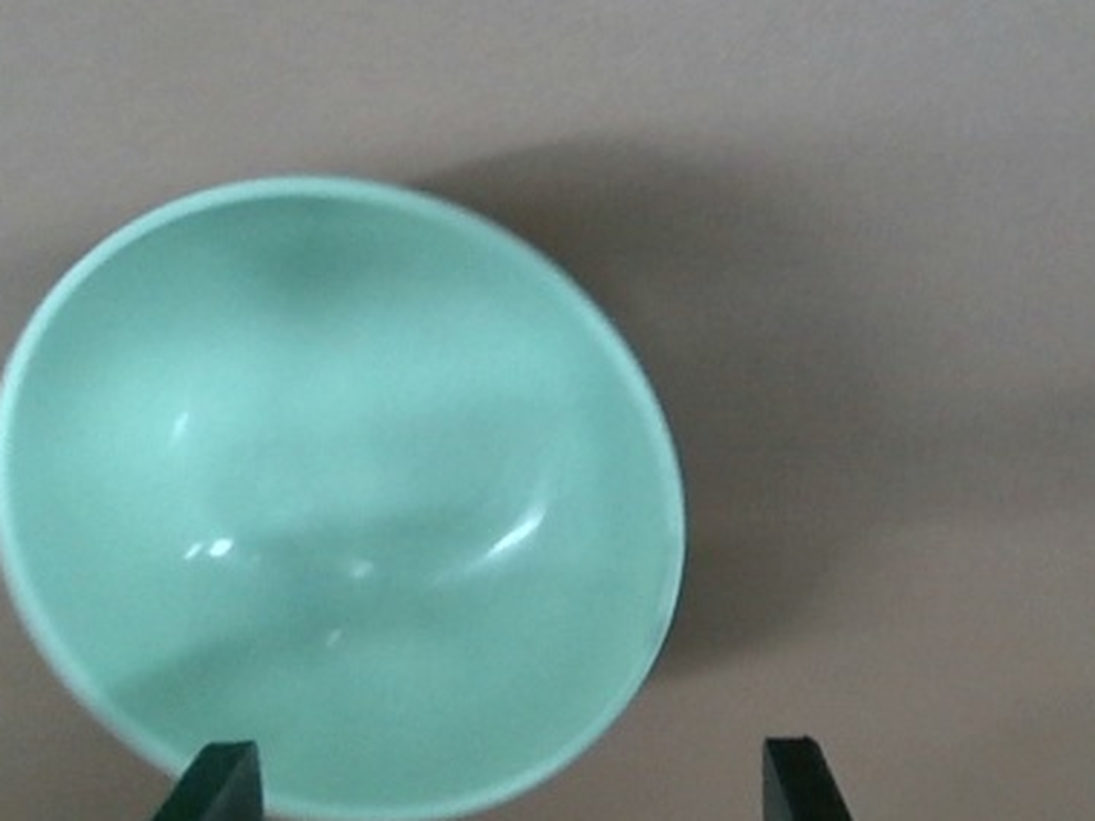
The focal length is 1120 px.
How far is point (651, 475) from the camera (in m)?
0.23
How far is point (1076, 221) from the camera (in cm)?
23.7
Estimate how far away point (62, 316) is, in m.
0.21
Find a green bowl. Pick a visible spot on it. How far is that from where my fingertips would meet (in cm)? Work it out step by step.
Where the fingertips would meet: pixel (514, 776), depth ≈ 16.4 cm
Green bowl: pixel (339, 495), depth ≈ 26.2 cm
Forward = object depth - fingertip depth = 26.2 - 16.4 = 9.8 cm
Right of the fingertips ≈ -4.7 cm
Down from the fingertips ≈ -3.0 cm
Straight-line distance = sqrt(forward^2 + right^2 + down^2) = sqrt(9.8^2 + (-4.7)^2 + (-3.0)^2) = 11.3 cm
